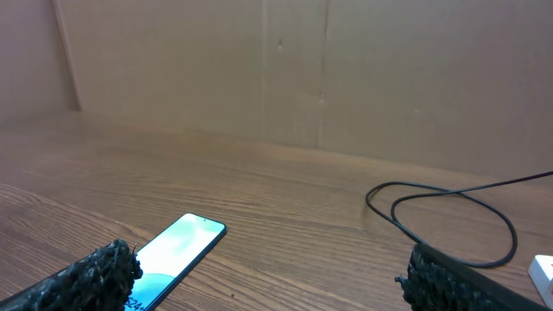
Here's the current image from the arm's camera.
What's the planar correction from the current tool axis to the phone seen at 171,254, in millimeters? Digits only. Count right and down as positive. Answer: (-127, 182)
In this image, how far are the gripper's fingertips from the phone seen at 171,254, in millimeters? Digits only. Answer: 290
